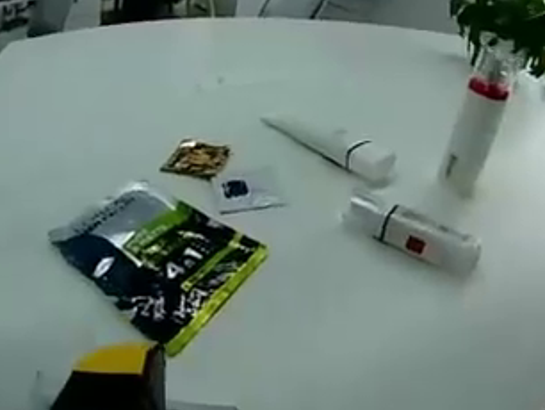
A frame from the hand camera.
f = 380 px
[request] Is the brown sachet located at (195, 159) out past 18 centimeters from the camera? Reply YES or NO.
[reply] YES.
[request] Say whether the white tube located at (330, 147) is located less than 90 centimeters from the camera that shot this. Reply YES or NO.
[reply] YES.
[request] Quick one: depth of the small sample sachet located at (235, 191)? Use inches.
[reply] Approximately 14.3 inches.
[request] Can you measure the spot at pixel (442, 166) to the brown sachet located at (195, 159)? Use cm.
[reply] Approximately 27.4 centimeters.
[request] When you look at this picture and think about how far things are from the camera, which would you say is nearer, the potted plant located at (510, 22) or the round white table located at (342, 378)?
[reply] The round white table.
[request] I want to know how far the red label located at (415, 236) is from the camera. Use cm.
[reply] Approximately 29.2 centimeters.
